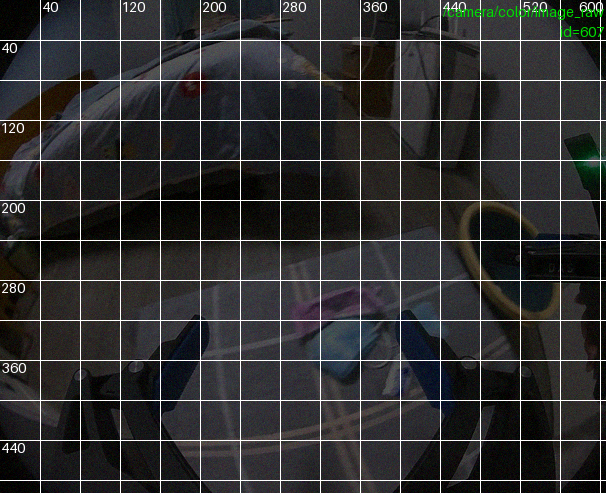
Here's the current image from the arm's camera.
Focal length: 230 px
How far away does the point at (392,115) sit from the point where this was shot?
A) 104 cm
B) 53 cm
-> A
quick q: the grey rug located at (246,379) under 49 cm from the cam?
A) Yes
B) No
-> A
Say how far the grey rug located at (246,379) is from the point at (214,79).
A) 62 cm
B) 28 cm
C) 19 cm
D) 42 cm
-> A
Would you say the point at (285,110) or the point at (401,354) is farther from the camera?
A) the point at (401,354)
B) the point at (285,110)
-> B
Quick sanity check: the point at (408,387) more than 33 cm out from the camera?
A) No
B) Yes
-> A
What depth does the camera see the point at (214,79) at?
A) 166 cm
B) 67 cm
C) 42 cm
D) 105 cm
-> C
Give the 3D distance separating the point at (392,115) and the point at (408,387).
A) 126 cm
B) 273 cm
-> A
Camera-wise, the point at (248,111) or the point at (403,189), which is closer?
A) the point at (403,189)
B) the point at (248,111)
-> B
